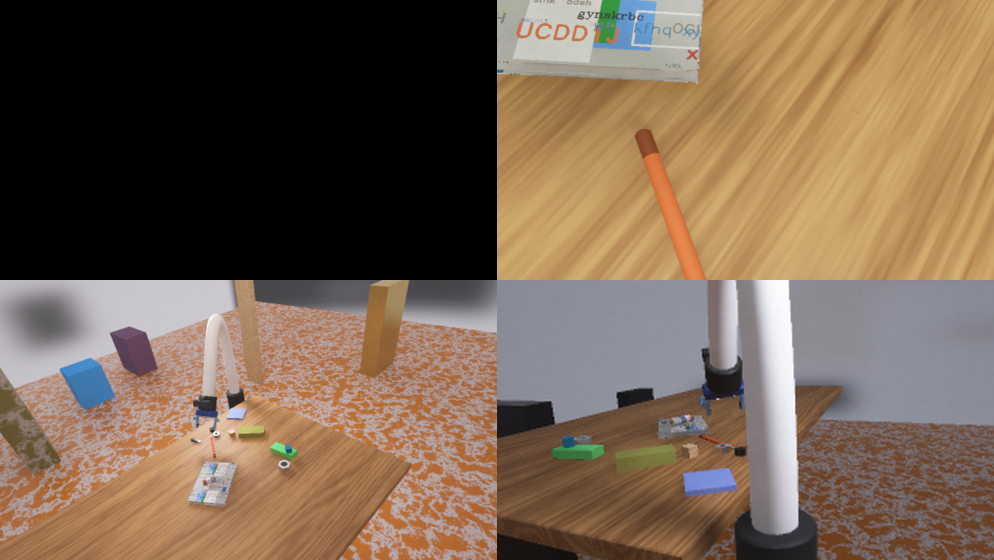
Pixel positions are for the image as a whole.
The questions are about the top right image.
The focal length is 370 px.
Operator: Tell me if the spot at pixel x=987, y=12 is farther away than the pen located at x=673, y=220. Yes or no?
Robot: yes
Operator: Check if the spot at pixel x=498, y=17 is closer to camera than the spot at pixel x=587, y=258. Yes or no?
Robot: no
Operator: I'm trying to figure out if the spot at pixel x=564, y=199 or the spot at pixel x=836, y=15 is closer to the camera. Which?
Robot: spot at pixel x=564, y=199
Operator: Guess how far the spot at pixel x=737, y=241 is from the lens. (Unit: mm) Just the number.
Robot: 179
Operator: What is the true 3D distance from the spot at pixel x=564, y=199 to the spot at pixel x=587, y=258, in mm? Just the number.
Robot: 31
Operator: Guess how far the spot at pixel x=693, y=170 is from the lens. (Unit: mm) Just the number.
Robot: 191
Operator: Any idea how far the spot at pixel x=693, y=170 is from the pen located at x=673, y=220, in mm? Just the number.
Robot: 29
